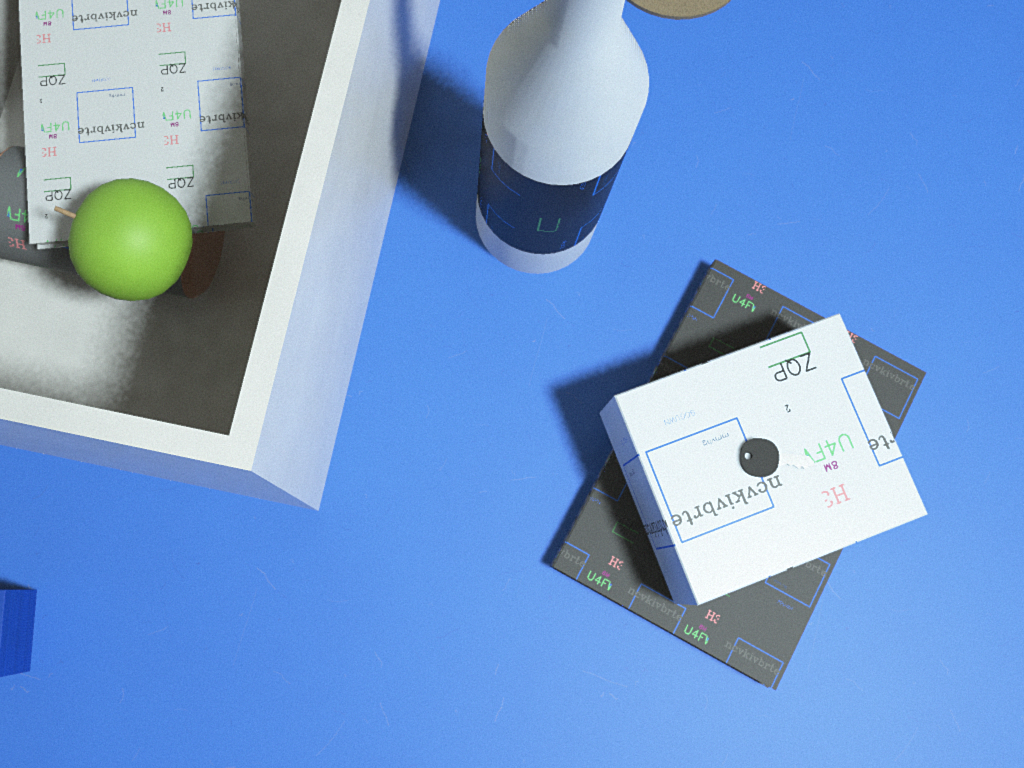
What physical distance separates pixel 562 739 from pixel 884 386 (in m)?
0.286

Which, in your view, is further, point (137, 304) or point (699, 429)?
point (137, 304)

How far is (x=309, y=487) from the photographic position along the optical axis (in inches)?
22.78

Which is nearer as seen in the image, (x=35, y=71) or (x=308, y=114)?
(x=35, y=71)

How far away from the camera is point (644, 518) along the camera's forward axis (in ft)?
2.024

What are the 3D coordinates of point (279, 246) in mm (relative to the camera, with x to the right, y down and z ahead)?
(-95, -56, 436)

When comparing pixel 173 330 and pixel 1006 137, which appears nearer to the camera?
pixel 173 330

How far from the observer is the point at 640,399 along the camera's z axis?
1.901 ft

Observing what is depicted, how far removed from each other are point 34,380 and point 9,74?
195 millimetres

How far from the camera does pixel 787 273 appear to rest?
0.678 m

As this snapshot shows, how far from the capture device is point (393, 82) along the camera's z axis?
574mm

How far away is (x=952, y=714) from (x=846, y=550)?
112 millimetres

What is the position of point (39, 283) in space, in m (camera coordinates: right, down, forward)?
(-0.286, -0.061, 0.647)

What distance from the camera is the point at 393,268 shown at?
66.4 cm

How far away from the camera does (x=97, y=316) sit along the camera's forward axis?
64.5 centimetres

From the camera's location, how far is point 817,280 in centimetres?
67.9

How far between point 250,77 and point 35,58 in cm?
13.2
